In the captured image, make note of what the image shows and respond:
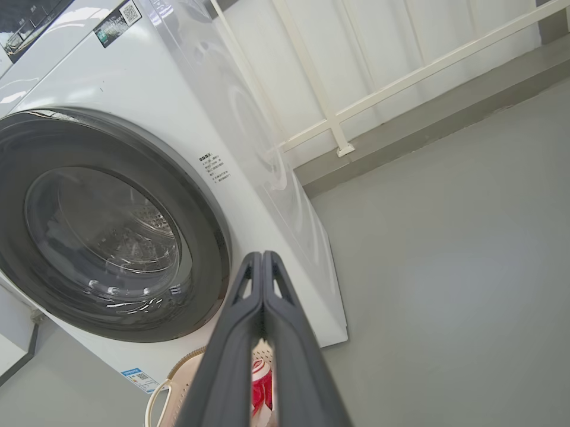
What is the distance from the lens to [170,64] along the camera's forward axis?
1.257 ft

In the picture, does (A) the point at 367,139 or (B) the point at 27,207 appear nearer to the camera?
(B) the point at 27,207

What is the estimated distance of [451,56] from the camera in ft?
4.040

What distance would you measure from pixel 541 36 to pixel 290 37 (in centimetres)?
106.2

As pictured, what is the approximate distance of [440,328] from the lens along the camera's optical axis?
0.593 meters

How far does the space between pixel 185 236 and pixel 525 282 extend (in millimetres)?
653

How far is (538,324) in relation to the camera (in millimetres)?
522

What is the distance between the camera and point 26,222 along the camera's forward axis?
49.7 cm

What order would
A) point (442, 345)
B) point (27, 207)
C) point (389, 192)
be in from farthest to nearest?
1. point (389, 192)
2. point (442, 345)
3. point (27, 207)

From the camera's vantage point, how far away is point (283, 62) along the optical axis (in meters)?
1.268

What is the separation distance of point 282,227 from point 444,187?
67.9cm

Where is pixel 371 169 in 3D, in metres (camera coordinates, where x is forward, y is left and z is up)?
(1.302, -0.363, 0.183)

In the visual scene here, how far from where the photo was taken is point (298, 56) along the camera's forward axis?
3.892ft

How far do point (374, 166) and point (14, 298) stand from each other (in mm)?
2390

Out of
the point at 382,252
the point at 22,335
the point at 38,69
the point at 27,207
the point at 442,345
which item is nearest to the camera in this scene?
the point at 38,69

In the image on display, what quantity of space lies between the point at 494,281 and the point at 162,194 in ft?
2.202

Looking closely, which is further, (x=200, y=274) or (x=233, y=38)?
(x=233, y=38)

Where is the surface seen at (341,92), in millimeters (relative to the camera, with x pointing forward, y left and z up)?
(1338, -239, 525)

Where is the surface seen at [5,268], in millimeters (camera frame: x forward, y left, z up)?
(506, 557, -107)

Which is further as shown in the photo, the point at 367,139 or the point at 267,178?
the point at 367,139

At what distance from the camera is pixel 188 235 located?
1.537 ft

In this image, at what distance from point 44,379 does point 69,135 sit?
1491mm

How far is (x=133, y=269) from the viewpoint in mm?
609
